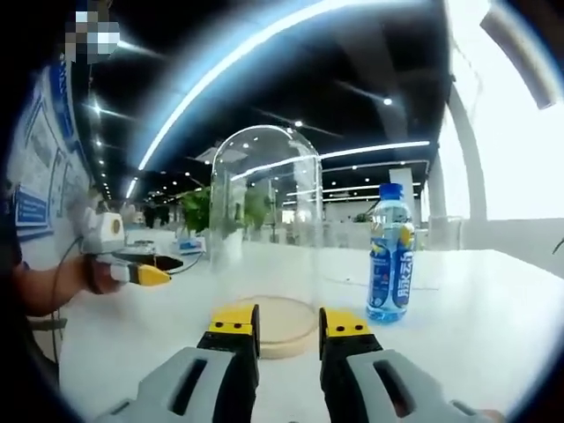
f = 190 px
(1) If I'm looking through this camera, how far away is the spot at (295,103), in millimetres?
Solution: 2662 mm
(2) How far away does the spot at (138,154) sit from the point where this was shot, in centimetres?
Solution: 323.7 cm
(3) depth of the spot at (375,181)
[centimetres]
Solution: 481.3 cm
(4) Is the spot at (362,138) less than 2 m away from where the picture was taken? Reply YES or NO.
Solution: NO
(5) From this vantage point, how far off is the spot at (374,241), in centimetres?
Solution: 24.8 cm
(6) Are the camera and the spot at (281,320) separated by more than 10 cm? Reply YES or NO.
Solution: YES
